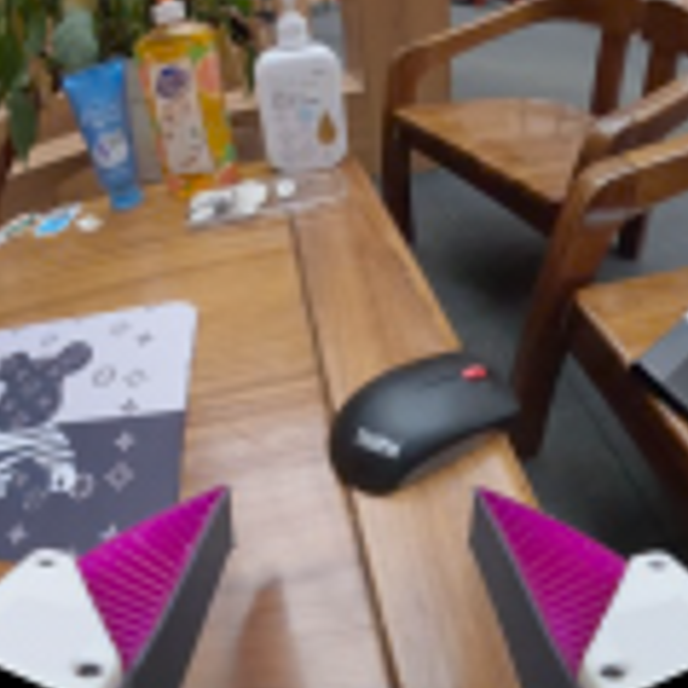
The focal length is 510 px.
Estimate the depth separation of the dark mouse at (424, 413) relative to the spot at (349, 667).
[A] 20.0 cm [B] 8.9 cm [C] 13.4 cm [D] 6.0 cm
D
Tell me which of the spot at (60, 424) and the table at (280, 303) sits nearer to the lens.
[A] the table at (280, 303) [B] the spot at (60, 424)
B
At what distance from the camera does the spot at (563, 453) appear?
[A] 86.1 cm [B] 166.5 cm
A
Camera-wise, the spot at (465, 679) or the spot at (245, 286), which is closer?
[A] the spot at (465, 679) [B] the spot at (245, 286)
A
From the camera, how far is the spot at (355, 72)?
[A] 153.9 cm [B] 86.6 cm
A
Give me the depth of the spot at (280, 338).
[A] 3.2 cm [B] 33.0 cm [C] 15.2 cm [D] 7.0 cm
B
